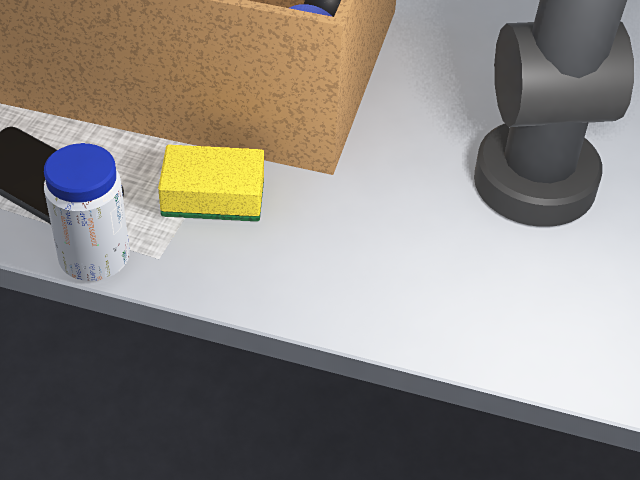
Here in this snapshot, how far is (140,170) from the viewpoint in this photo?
1064 mm

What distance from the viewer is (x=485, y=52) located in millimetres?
1198

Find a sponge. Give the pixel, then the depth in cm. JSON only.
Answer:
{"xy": [211, 183], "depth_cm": 100.4}

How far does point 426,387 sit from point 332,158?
0.786 ft

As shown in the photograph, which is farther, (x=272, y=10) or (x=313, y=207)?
(x=313, y=207)

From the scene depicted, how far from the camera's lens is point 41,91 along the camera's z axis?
1.091 metres

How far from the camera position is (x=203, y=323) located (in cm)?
95.6

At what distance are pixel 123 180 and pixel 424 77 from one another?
324 millimetres

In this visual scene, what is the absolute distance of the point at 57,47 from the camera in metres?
1.045

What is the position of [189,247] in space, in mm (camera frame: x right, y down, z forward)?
(-113, 6, 1003)

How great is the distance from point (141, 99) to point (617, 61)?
424 millimetres

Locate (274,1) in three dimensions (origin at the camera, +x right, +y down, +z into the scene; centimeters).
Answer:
(-4.9, -25.4, 123.8)

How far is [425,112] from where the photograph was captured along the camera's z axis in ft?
3.713

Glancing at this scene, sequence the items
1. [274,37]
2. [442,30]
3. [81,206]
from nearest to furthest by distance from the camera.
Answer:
[81,206] → [274,37] → [442,30]

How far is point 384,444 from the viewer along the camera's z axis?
6.038 feet

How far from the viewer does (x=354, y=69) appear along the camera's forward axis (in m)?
1.054

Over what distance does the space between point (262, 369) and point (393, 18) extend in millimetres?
849

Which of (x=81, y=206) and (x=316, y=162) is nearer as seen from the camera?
(x=81, y=206)
